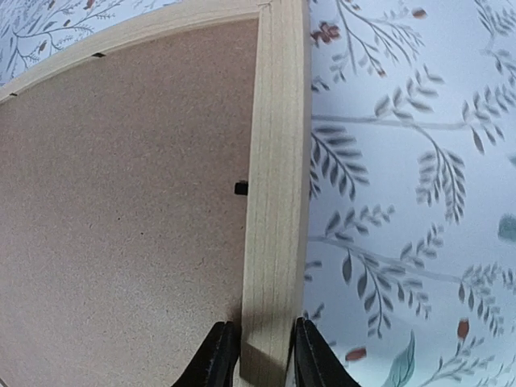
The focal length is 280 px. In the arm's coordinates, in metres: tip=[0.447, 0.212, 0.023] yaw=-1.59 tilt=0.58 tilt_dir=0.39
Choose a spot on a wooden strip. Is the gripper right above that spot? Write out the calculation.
Wooden strip: pixel (280, 135)
Where the gripper would land: (263, 332)
Gap right in the picture: about 0.008 m
Gap up in the picture: about 0.073 m
Picture right, in the arm's axes = (cos(yaw), sin(yaw)) = (cos(-1.59), sin(-1.59)) = (-0.019, -1.000)
Picture up, in the arm's axes = (-sin(yaw), cos(yaw)) = (1.000, -0.019)
Move = gap right * picture right + gap up * picture up = 0.008 * (-0.019, -1.000) + 0.073 * (1.000, -0.019) = (0.073, -0.009) m
Target = tip + move = (0.447, 0.212) + (0.073, -0.009) = (0.520, 0.203) m
Distance to move = sqrt(0.073^2 + (-0.009)^2) = 0.074 m
Lined up (within 0.02 m)? 0.074 >= 0.02, so no
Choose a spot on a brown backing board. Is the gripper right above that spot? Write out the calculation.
Brown backing board: pixel (135, 136)
Where the gripper would land: (263, 332)
Gap right in the picture: about -0.067 m
Gap up in the picture: about 0.085 m
Picture right, in the arm's axes = (cos(yaw), sin(yaw)) = (cos(-1.59), sin(-1.59)) = (-0.019, -1.000)
Picture up, in the arm's axes = (-sin(yaw), cos(yaw)) = (1.000, -0.019)
Move = gap right * picture right + gap up * picture up = -0.067 * (-0.019, -1.000) + 0.085 * (1.000, -0.019) = (0.086, 0.065) m
Target = tip + move = (0.447, 0.212) + (0.086, 0.065) = (0.533, 0.277) m
Distance to move = sqrt(0.086^2 + 0.065^2) = 0.108 m
Lined up (within 0.02 m)? 0.108 >= 0.02, so no
